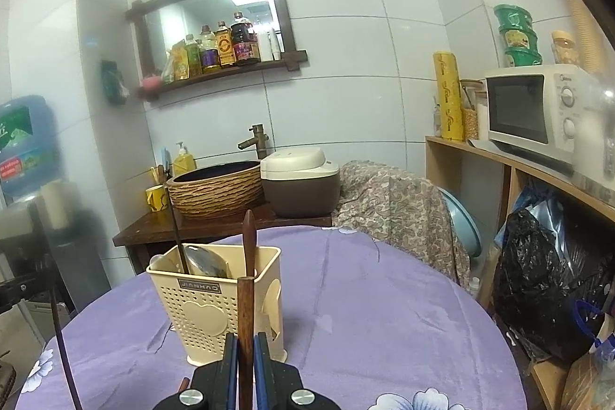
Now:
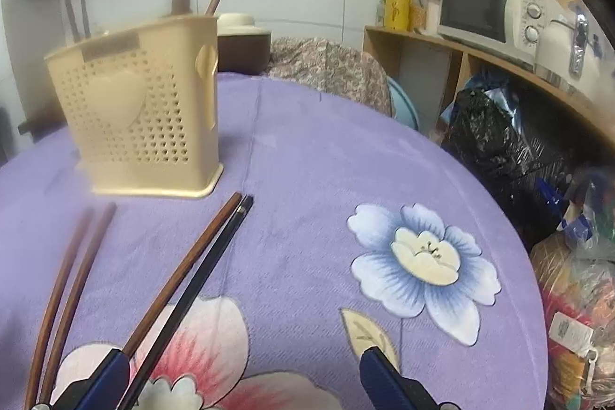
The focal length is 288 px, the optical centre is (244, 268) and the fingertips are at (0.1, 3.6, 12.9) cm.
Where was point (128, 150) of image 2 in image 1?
[215, 347]
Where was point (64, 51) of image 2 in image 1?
[165, 273]
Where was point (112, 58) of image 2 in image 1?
[201, 293]
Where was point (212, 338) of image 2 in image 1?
out of view
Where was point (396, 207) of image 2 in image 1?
[410, 394]
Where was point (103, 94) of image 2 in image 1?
[196, 313]
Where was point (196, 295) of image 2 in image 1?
out of view
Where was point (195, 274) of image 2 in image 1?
out of view
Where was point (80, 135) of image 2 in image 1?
[178, 327]
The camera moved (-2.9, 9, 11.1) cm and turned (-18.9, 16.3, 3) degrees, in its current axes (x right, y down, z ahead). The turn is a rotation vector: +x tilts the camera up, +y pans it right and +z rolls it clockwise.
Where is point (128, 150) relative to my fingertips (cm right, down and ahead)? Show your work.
In image 1: (215, 347)
Lens distortion: too large to triangulate
Depth by eye ≈ 21.9 cm
Right of the camera ≈ -10.0 cm
Down from the camera ≈ -10.1 cm
Offset = (right, down, depth) − fingertips = (-10.0, -10.1, 21.9) − (0.1, 3.6, 12.9) = (-10.1, -13.7, 9.0) cm
Between the fingers? no
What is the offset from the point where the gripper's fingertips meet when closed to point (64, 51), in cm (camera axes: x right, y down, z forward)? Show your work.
In image 1: (165, 273)
Lens distortion: too large to triangulate
Depth by eye ≈ 14.3 cm
Right of the camera ≈ -14.1 cm
Down from the camera ≈ -17.0 cm
Offset = (right, down, depth) − fingertips = (-14.1, -17.0, 14.3) − (0.1, 3.6, 12.9) = (-14.2, -20.6, 1.4) cm
Between the fingers? no
